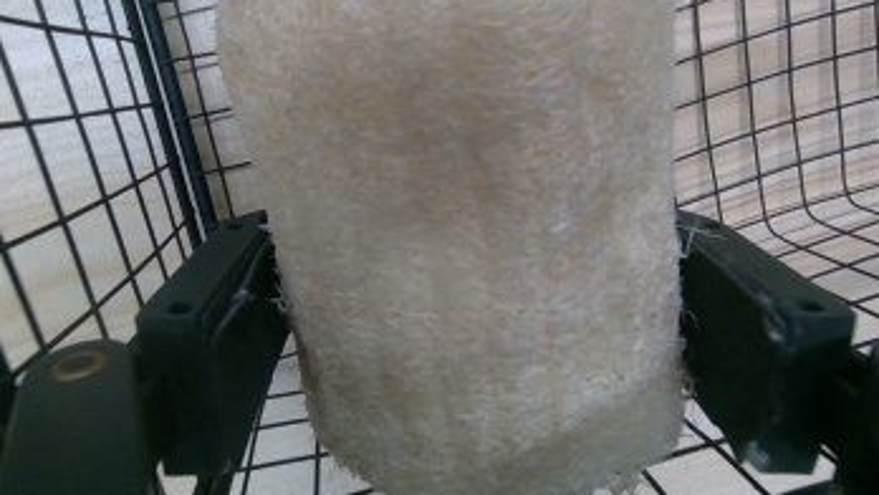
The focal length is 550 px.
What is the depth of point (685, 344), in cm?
7.9
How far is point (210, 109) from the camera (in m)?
0.131
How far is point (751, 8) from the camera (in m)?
0.148
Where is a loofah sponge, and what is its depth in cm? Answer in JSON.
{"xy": [445, 46], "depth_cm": 5.2}
